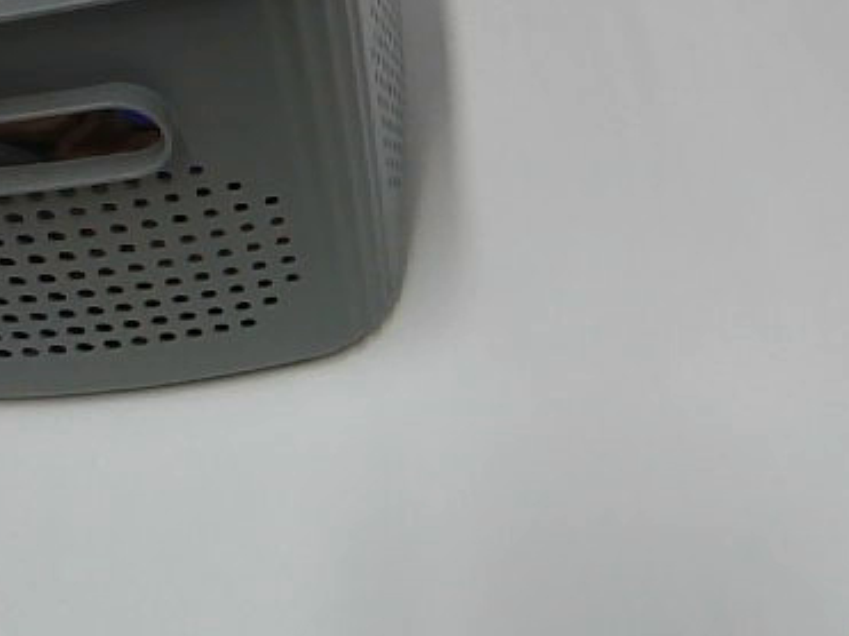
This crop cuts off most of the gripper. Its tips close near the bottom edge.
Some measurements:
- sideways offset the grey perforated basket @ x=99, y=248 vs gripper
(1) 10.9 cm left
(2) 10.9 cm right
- (1) 10.9 cm left
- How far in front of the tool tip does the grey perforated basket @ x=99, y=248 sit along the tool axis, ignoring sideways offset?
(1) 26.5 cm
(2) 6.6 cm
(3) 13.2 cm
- (1) 26.5 cm
